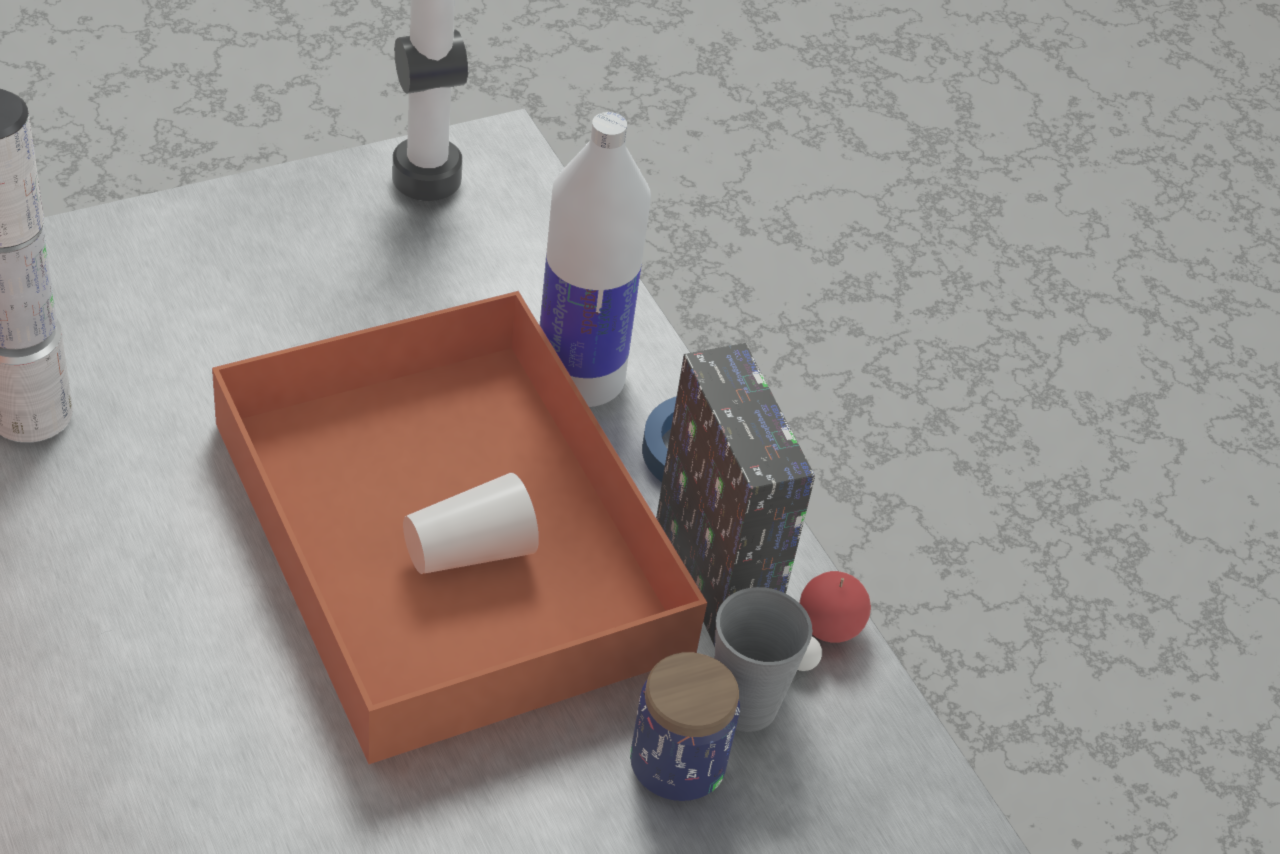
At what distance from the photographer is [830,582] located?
5.882 feet

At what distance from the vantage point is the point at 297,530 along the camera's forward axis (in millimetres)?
1840

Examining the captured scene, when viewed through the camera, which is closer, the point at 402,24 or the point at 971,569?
the point at 971,569

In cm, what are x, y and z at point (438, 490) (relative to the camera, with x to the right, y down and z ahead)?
(-18.3, 5.8, 188.8)

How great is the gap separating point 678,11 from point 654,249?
0.61 m

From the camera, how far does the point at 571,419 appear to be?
6.286 feet

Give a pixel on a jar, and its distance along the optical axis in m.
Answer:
(685, 726), 1.618 m

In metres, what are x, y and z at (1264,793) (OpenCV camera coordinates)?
(0.780, 0.458, 2.593)

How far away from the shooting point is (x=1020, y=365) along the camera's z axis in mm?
3069

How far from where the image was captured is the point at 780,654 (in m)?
1.74

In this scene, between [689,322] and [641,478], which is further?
[689,322]

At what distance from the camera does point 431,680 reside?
5.728 feet

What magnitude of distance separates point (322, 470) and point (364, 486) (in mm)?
43

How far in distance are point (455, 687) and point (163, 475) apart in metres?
0.39

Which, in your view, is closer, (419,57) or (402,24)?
(419,57)

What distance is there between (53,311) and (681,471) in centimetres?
56.5

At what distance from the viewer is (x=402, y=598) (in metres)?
1.80

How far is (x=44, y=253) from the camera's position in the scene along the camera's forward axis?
175.8 cm
